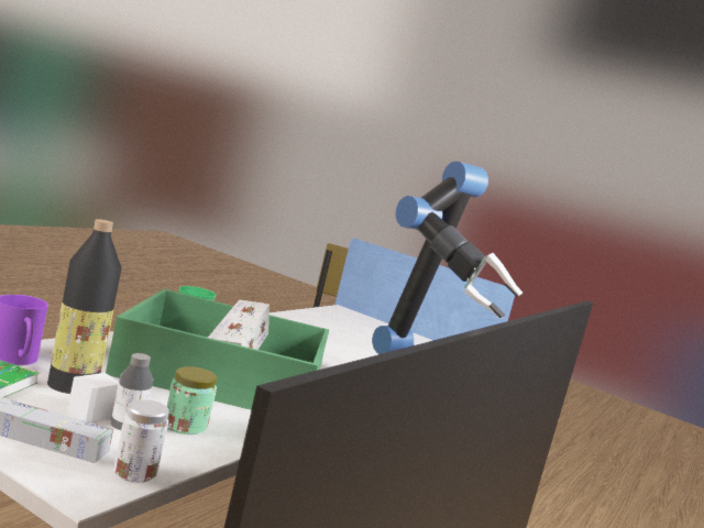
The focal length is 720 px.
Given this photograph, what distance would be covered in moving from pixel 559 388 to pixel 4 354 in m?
1.433

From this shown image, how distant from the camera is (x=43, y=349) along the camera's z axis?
1479mm

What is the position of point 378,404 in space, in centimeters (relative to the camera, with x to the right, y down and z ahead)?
(3.8, 19.5, 99.9)

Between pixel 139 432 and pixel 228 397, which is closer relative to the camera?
pixel 139 432

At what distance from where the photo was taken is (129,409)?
1043 millimetres

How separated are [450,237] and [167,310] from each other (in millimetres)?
692

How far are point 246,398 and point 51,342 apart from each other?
0.449 m

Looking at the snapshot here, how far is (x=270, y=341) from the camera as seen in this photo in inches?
66.78

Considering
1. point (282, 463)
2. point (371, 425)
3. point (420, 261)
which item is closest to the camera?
point (282, 463)

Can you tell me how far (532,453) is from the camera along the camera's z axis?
1991mm

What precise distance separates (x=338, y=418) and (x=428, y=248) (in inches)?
29.61

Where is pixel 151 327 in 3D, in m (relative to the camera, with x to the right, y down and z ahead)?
(-0.388, 0.122, 1.403)

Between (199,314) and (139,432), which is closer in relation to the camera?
(139,432)

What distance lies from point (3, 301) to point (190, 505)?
130.7 cm

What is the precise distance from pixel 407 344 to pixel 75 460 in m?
0.815

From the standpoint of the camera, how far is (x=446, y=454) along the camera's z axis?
132.3 centimetres

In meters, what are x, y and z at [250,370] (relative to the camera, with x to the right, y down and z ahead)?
(-0.198, 0.207, 1.406)

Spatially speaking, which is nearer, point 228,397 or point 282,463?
point 282,463

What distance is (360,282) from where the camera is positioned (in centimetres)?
249.8

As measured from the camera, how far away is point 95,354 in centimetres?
130.3

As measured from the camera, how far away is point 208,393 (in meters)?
1.241

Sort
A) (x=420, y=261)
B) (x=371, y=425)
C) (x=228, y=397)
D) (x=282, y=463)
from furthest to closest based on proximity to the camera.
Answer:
(x=420, y=261) → (x=228, y=397) → (x=371, y=425) → (x=282, y=463)

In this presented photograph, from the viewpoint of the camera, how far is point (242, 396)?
141.5 centimetres
